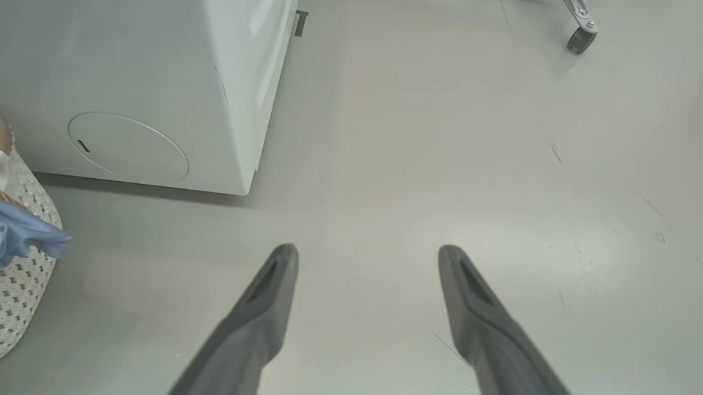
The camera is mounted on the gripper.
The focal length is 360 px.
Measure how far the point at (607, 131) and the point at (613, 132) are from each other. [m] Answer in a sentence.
The real-world distance between the point at (607, 131) and the point at (613, 132) is approximately 0.011 m.
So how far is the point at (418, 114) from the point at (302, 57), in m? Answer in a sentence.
The real-world distance between the point at (418, 114) and the point at (302, 57) is approximately 0.218 m.
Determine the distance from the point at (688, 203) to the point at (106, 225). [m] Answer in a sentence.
The distance of the point at (688, 203) from the point at (106, 225) is about 0.823 m.
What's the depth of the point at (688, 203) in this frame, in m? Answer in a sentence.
Looking through the camera, the point at (688, 203) is about 0.557 m away.
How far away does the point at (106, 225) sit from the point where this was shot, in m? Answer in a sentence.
The image puts the point at (106, 225) at a depth of 0.389 m.
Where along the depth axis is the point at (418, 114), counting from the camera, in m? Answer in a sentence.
Measured from the camera, the point at (418, 114) is 0.591 m away.
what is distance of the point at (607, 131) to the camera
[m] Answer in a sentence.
Along the camera's viewing axis, the point at (607, 131) is 0.643 m out.
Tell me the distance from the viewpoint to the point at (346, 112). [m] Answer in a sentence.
The camera is separated from the point at (346, 112) by 0.567 m.
